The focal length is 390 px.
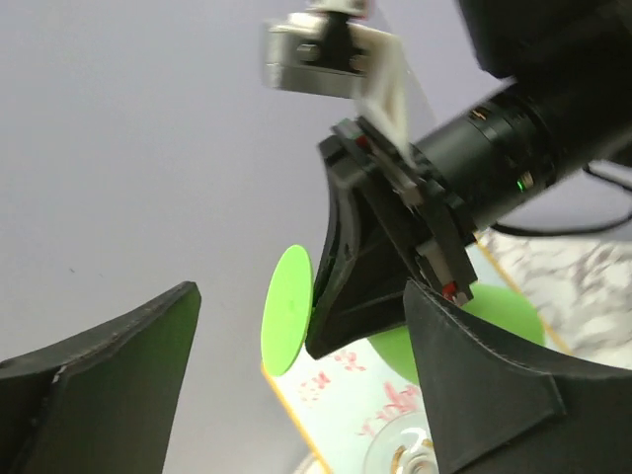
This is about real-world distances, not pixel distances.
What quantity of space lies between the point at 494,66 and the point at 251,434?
615 mm

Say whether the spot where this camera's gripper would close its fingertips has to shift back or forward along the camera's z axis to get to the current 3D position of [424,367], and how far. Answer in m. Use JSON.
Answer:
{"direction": "back", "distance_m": 0.025}

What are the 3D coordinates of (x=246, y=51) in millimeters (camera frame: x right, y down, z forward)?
(-102, -266, 538)

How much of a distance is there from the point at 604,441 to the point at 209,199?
0.52 m

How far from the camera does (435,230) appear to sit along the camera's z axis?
16.7 cm

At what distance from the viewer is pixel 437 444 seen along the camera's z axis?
111mm

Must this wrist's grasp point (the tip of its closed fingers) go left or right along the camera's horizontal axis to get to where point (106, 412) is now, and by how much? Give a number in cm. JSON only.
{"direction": "left", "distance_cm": 4.0}

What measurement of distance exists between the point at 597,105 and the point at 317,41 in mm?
124

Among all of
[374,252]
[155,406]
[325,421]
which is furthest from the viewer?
[325,421]

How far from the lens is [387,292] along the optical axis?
0.20 m

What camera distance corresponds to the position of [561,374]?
6.0 centimetres

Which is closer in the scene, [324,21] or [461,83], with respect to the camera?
[324,21]

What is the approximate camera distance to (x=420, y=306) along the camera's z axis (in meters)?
0.13

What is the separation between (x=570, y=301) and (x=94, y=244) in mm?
693

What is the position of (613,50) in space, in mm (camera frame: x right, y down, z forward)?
(121, -78, 157)

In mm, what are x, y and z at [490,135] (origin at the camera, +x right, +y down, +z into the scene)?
(76, -47, 171)

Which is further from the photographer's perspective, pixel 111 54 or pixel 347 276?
pixel 111 54

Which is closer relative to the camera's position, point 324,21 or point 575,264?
point 324,21

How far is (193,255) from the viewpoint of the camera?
52.1cm

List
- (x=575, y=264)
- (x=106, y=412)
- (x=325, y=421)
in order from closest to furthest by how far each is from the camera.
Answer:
(x=106, y=412) < (x=325, y=421) < (x=575, y=264)

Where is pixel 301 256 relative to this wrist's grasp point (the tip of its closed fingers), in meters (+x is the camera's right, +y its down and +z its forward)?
(-0.003, -0.011, 0.074)

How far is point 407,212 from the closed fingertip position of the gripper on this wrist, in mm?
58

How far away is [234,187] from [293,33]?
0.42m

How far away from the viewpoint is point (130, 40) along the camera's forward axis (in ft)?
1.47

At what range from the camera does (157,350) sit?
0.11 m

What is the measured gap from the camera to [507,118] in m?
0.17

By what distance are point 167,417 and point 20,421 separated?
63 mm
